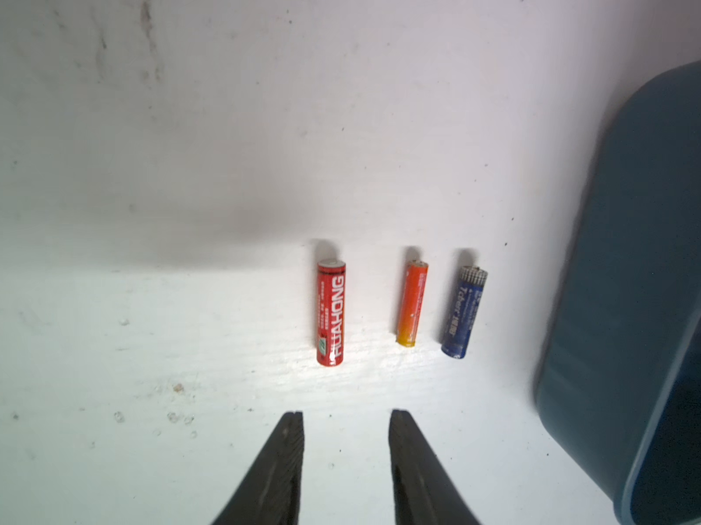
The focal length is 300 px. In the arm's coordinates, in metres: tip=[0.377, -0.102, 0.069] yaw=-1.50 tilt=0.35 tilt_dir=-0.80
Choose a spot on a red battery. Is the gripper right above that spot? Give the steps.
Red battery: at (330, 313)
Spot straight below the gripper: (321, 342)
Offset right in the picture: about 0.004 m
Offset up in the picture: about 0.016 m
Picture right, in the arm's axes = (cos(yaw), sin(yaw)) = (cos(-1.50), sin(-1.50)) = (0.071, -0.997)
Picture up, in the arm's axes = (-sin(yaw), cos(yaw)) = (0.997, 0.071)
Move = offset right * picture right + offset up * picture up = 0.004 * (0.071, -0.997) + 0.016 * (0.997, 0.071) = (0.016, -0.003) m
Goal = tip + move = (0.377, -0.102) + (0.016, -0.003) = (0.393, -0.105) m
Length of the move = sqrt(0.016^2 + (-0.003)^2) = 0.016 m
Lined up (within 0.02 m)? 0.016 < 0.02, so yes
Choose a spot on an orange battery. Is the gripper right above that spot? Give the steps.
Orange battery: at (411, 303)
Spot straight below the gripper: (321, 342)
Offset right in the picture: about 0.045 m
Offset up in the picture: about 0.016 m
Picture right, in the arm's axes = (cos(yaw), sin(yaw)) = (cos(-1.50), sin(-1.50)) = (0.071, -0.997)
Picture up, in the arm's axes = (-sin(yaw), cos(yaw)) = (0.997, 0.071)
Move = offset right * picture right + offset up * picture up = 0.045 * (0.071, -0.997) + 0.016 * (0.997, 0.071) = (0.019, -0.044) m
Goal = tip + move = (0.377, -0.102) + (0.019, -0.044) = (0.396, -0.146) m
Length of the move = sqrt(0.019^2 + (-0.044)^2) = 0.048 m
Lined up (within 0.02 m)? 0.048 >= 0.02, so no
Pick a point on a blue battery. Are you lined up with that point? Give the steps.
Blue battery: at (464, 311)
Spot straight below the gripper: (321, 342)
Offset right in the picture: about 0.076 m
Offset up in the picture: about 0.010 m
Picture right, in the arm's axes = (cos(yaw), sin(yaw)) = (cos(-1.50), sin(-1.50)) = (0.071, -0.997)
Picture up, in the arm's axes = (-sin(yaw), cos(yaw)) = (0.997, 0.071)
Move = offset right * picture right + offset up * picture up = 0.076 * (0.071, -0.997) + 0.010 * (0.997, 0.071) = (0.015, -0.075) m
Goal = tip + move = (0.377, -0.102) + (0.015, -0.075) = (0.392, -0.177) m
Length of the move = sqrt(0.015^2 + (-0.075)^2) = 0.076 m
Lined up (within 0.02 m)? 0.076 >= 0.02, so no
